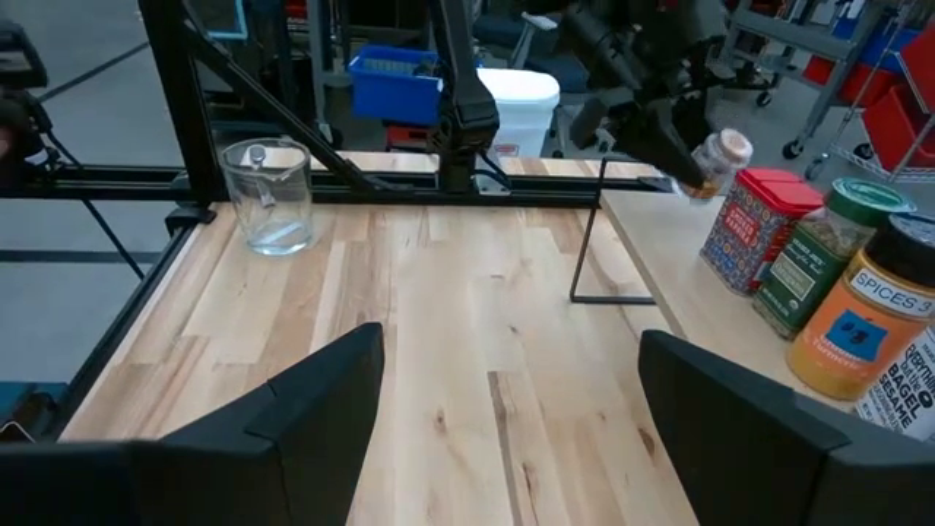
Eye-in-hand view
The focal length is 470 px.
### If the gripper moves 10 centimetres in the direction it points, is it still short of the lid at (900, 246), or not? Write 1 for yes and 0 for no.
1

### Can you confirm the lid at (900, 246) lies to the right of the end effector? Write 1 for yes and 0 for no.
1

